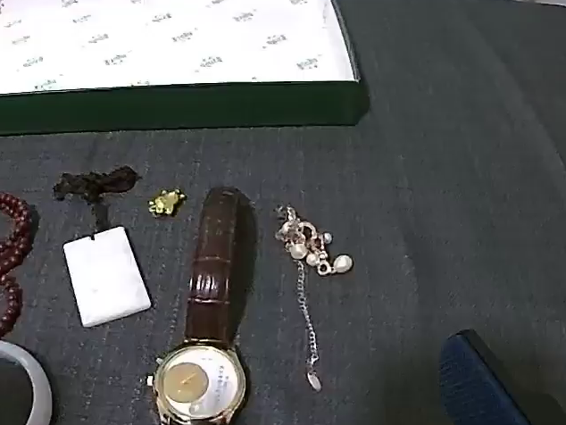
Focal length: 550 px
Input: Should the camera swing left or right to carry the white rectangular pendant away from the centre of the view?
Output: right
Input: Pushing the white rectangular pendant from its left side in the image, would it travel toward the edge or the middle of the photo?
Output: the middle
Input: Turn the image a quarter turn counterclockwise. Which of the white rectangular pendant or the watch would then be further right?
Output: the watch
